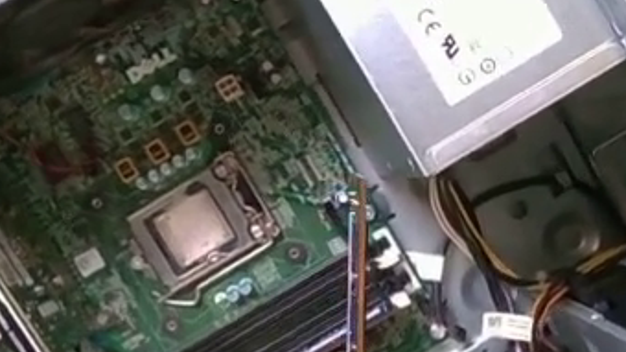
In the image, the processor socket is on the left.
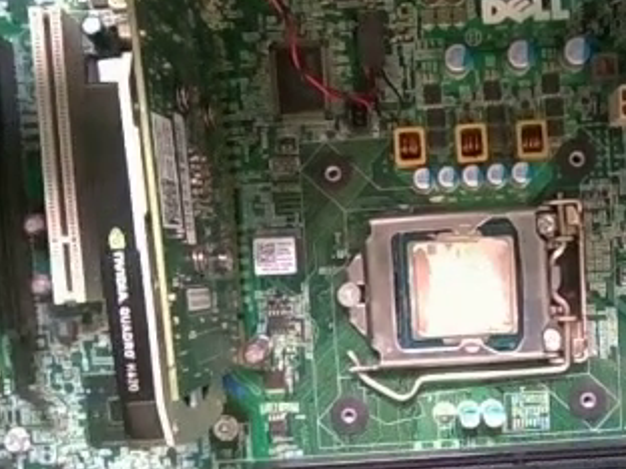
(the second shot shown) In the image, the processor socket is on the right.
